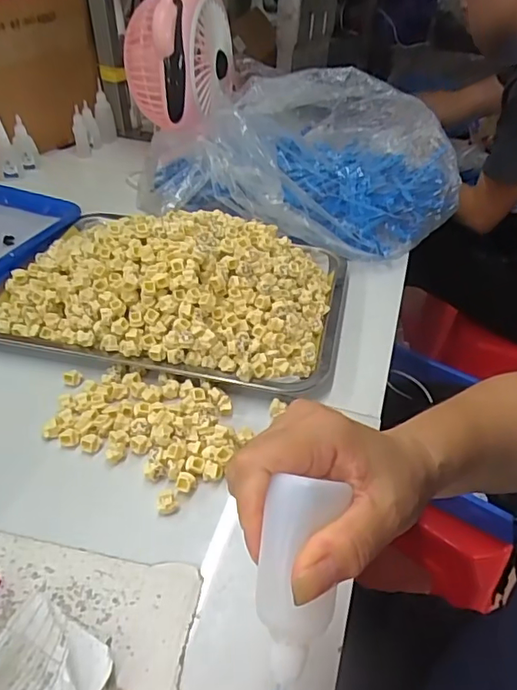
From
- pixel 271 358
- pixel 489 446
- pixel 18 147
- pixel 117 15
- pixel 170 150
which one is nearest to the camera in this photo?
pixel 489 446

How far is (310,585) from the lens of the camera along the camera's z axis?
0.199 m

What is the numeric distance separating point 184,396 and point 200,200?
0.265 meters

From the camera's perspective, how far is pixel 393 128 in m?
0.742

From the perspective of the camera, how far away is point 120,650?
1.034 ft

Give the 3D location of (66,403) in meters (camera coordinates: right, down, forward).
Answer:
(-0.163, 0.050, 0.456)

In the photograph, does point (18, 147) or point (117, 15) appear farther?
point (117, 15)

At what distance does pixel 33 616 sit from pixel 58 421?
0.159 m

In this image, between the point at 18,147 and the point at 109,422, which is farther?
the point at 18,147

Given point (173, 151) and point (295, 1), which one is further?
point (295, 1)

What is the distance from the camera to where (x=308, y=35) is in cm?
113.6

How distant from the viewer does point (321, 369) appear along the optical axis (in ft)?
1.601

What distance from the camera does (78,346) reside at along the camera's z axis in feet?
1.622

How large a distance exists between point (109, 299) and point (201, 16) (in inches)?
20.79

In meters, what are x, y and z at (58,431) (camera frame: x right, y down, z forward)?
(-0.163, 0.070, 0.436)

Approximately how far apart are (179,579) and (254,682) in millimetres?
77

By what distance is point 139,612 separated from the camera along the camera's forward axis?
1.090ft

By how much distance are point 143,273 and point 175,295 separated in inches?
1.92

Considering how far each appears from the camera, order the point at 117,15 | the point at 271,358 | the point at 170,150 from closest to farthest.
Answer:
1. the point at 271,358
2. the point at 170,150
3. the point at 117,15

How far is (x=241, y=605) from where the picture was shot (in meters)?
0.337

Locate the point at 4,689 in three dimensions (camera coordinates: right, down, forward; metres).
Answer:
(-0.139, 0.189, 0.295)

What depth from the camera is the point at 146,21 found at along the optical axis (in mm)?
791

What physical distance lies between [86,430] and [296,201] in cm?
38.0
